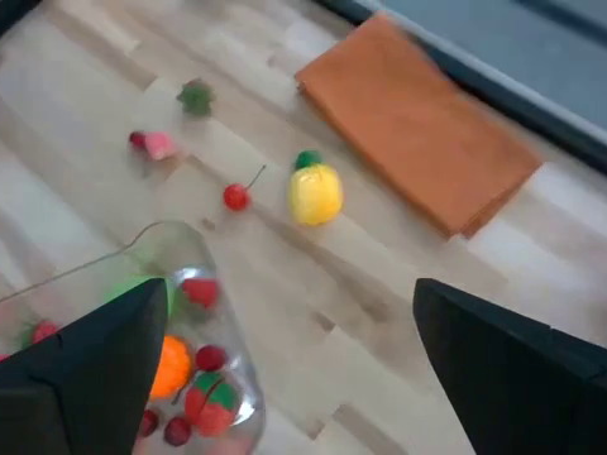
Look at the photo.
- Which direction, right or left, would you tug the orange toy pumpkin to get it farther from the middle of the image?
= left
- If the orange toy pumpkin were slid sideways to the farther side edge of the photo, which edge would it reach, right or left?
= right
